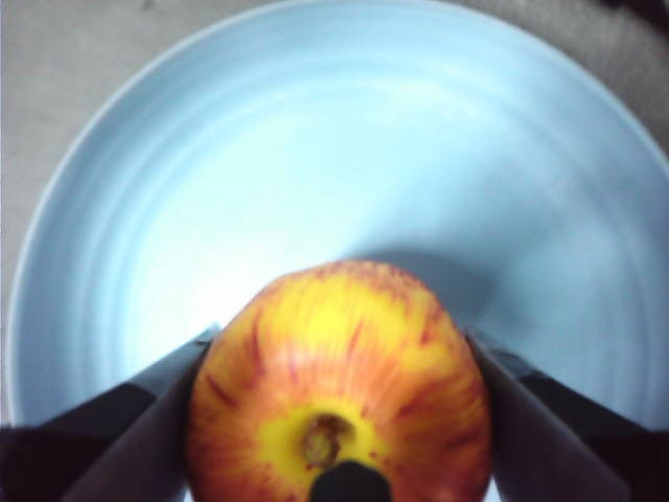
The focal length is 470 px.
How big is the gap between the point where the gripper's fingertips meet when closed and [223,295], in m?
0.046

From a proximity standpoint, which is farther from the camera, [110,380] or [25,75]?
[25,75]

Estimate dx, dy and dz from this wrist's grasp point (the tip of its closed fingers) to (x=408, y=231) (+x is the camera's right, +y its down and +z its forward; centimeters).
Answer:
(2.1, -3.2, 1.4)

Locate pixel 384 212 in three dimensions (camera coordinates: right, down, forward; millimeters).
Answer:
(13, -12, 150)

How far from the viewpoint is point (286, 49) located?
0.142 meters

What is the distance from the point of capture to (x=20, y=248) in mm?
170

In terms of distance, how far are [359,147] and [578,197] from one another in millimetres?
67

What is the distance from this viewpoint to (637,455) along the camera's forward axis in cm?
6.7

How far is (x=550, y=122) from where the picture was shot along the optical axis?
13.3 centimetres

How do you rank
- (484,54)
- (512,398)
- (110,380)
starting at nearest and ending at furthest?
1. (512,398)
2. (484,54)
3. (110,380)

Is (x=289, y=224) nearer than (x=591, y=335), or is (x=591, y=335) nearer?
(x=591, y=335)

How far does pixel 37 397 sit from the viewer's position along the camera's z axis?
14.4 cm

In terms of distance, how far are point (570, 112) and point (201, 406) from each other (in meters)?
0.118

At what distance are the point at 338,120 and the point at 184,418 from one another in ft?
0.325

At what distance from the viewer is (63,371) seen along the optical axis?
0.148 metres

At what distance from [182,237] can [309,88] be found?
0.064m

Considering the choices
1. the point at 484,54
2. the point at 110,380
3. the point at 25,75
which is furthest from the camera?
the point at 25,75

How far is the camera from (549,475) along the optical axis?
89 mm

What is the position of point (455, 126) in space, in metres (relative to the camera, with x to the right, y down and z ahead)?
(0.034, -0.038, 0.143)

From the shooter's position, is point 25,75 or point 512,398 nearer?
point 512,398

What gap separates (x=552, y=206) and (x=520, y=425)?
0.067m

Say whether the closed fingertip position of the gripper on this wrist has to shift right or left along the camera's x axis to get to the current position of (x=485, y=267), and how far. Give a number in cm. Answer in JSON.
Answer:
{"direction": "right", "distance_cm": 4.3}

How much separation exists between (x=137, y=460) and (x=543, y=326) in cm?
10.9

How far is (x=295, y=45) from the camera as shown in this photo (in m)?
0.141

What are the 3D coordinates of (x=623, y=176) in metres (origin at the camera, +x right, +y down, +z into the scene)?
(0.076, -0.020, 0.128)

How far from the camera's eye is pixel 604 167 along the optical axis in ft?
0.425

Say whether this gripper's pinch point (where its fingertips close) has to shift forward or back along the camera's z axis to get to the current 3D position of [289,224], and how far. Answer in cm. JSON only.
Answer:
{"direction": "forward", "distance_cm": 2.1}
